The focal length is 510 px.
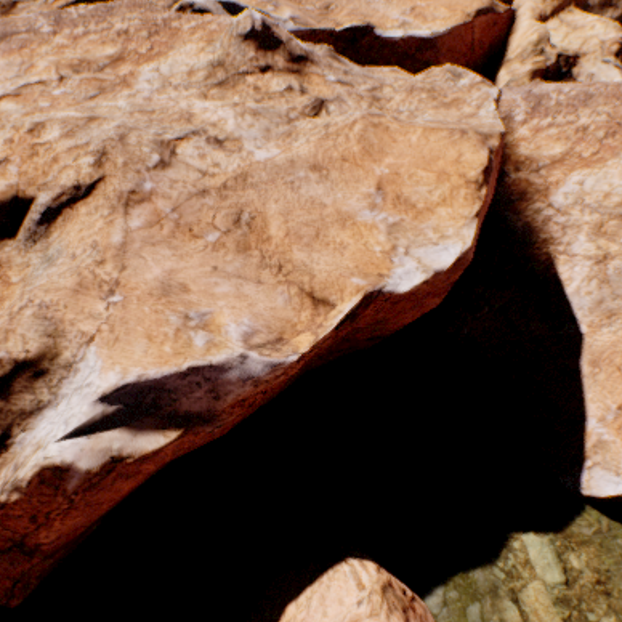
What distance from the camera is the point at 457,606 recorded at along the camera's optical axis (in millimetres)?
17336

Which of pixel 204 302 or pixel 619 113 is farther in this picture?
pixel 619 113

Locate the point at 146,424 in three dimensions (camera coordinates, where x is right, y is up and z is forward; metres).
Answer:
(-4.61, -3.19, 13.61)

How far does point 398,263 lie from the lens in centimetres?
1964

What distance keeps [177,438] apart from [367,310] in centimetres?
813

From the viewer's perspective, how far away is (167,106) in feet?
97.9

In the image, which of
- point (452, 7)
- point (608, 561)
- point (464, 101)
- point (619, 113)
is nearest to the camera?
point (608, 561)

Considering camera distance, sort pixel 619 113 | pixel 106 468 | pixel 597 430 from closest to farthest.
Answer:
pixel 106 468 → pixel 597 430 → pixel 619 113

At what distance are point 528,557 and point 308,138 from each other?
20.5 meters

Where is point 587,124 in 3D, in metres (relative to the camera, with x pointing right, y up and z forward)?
(17.82, 11.79, 37.44)

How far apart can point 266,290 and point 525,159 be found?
26325mm

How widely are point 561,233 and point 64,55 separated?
32.9m

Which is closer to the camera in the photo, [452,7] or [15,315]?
[15,315]

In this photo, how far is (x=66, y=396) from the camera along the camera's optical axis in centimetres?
1360

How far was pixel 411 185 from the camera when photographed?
22.7 m

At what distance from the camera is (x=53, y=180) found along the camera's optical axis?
68.2 ft

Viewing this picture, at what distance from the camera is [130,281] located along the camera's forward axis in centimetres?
1613

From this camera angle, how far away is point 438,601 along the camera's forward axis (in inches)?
680

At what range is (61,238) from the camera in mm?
19527

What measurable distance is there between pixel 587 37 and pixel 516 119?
1521 centimetres

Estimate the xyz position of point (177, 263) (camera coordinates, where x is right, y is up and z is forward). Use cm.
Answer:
(-489, 158, 1841)

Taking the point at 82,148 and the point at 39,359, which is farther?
the point at 82,148

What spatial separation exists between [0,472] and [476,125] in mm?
24228
